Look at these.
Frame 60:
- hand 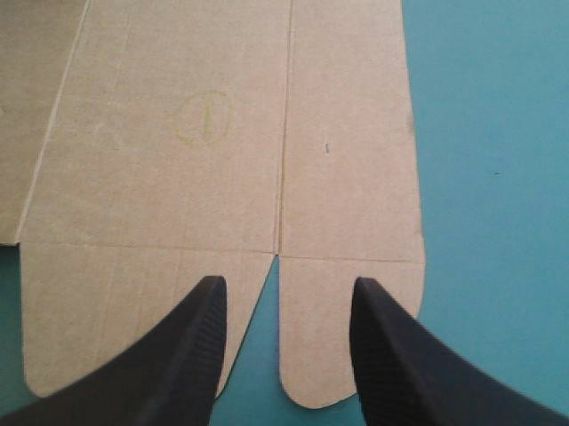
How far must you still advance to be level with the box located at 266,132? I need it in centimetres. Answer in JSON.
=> {"estimate_cm": 23.8}
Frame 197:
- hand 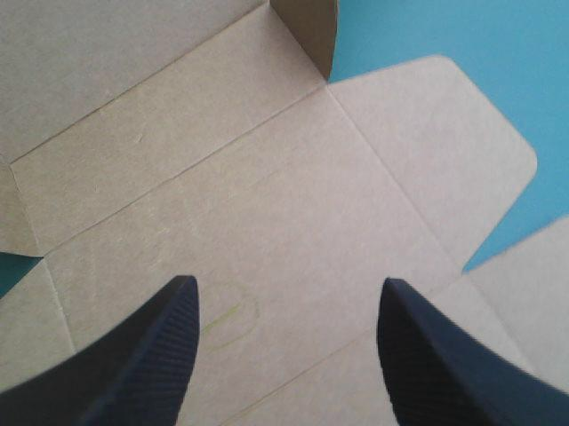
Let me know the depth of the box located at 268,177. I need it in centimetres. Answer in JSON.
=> {"estimate_cm": 35.9}
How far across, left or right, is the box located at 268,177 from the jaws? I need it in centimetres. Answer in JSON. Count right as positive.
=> {"right_cm": -1.5}
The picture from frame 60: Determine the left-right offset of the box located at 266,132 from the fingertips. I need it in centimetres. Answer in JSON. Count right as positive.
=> {"right_cm": -1.6}
